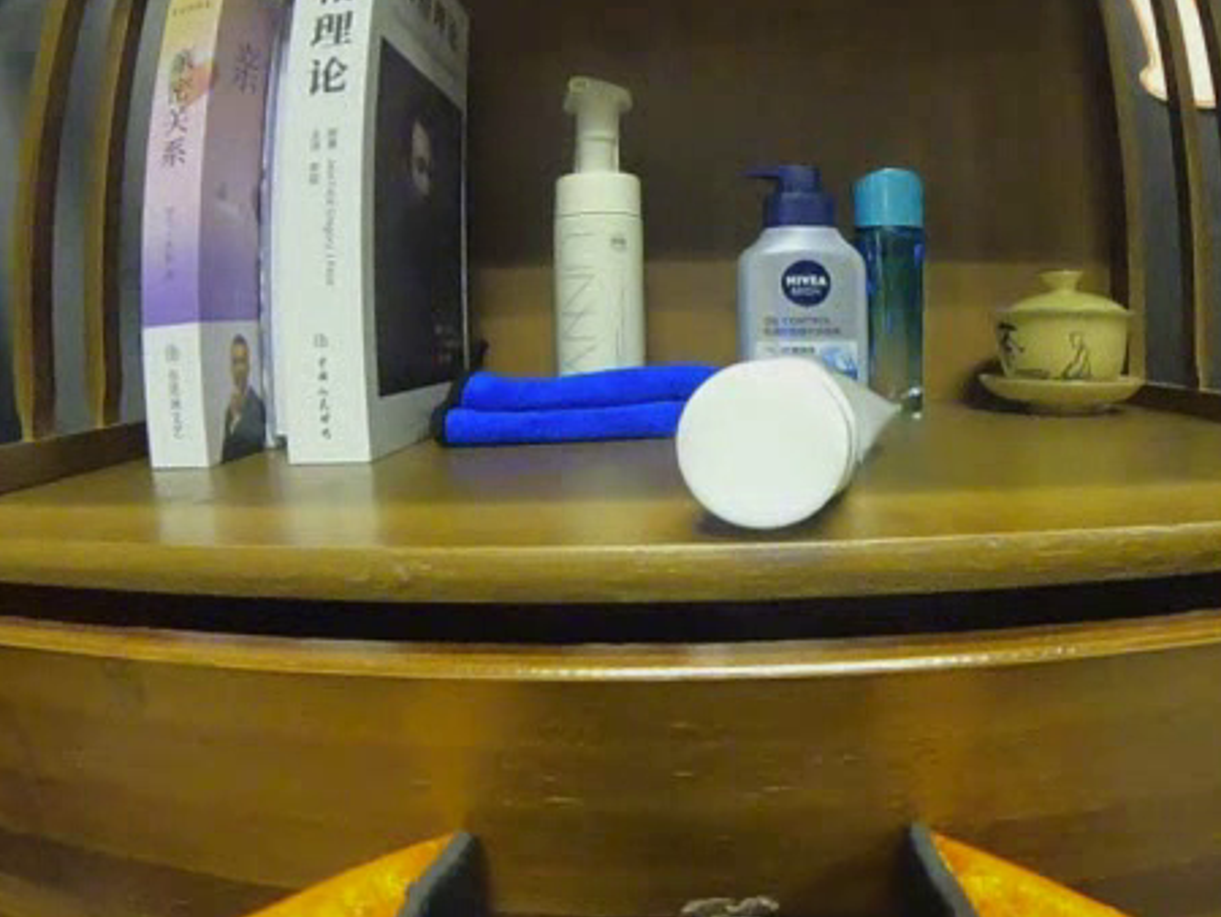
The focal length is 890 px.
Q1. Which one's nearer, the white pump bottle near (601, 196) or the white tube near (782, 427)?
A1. The white tube, by the look of it.

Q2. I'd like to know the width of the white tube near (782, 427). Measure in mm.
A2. 38 mm wide.

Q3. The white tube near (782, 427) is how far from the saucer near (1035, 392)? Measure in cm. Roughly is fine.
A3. Roughly 29 cm in a straight line.

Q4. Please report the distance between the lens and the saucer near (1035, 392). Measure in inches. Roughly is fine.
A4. Around 17 in.

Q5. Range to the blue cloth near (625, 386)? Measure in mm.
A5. Roughly 361 mm.

